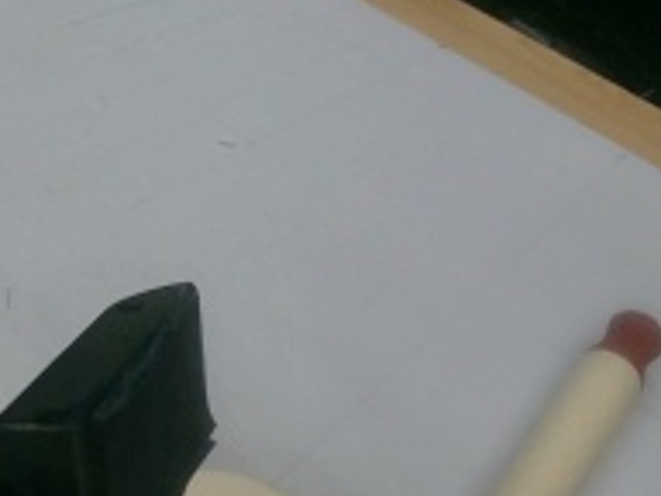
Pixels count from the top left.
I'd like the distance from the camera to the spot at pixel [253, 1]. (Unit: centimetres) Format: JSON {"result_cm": 43.0}
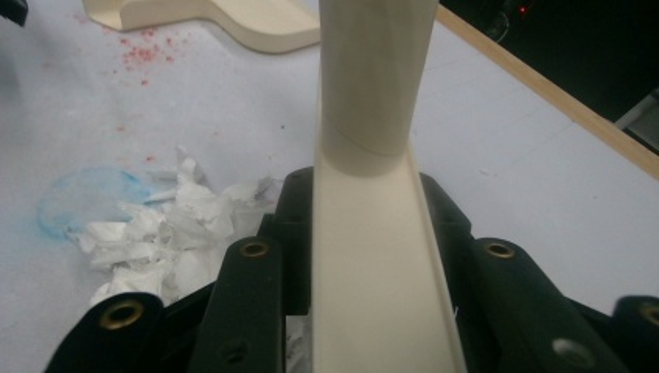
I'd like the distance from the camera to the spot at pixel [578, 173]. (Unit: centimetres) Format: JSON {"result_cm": 28.0}
